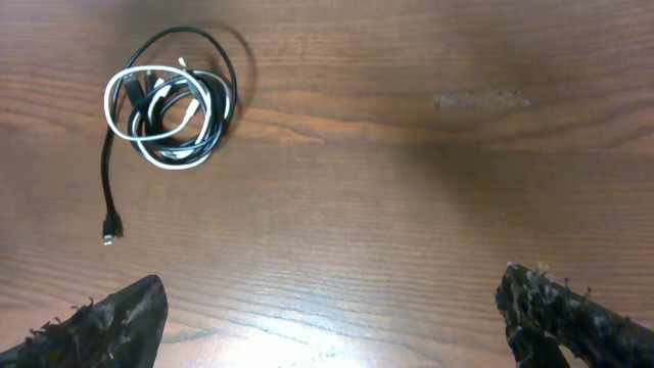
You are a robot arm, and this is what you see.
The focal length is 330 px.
Which is closer to where the photo was taken from, pixel (439,307) or pixel (177,183)?
pixel (439,307)
What's the distance from my viewpoint to pixel (333,275) (meters)? Digits only.
0.285
Depth reading at pixel (197,330) (meters)? Digits only.
0.294
Compute the depth of pixel (467,265) in camera coordinates. I need it in meters. Digits only.
0.270
Can you tell if pixel (257,243) is more than 0.7 meters away from the camera? (Y/N)
N.
camera to pixel (618,236) distance pls
I need it in meters. Digits only.
0.257
